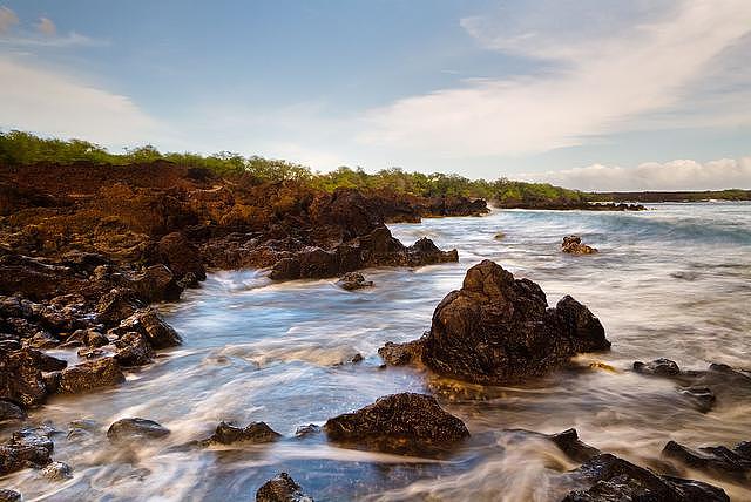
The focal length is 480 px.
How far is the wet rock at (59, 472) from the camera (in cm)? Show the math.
Edge pixels: (42, 471), (72, 471)
True size: about 22.0 cm
Size in the image = 72 - 42 = 30 px
Depth = focal length * true size / size in the image = 480 * 22.0 / 30 = 352.0 cm
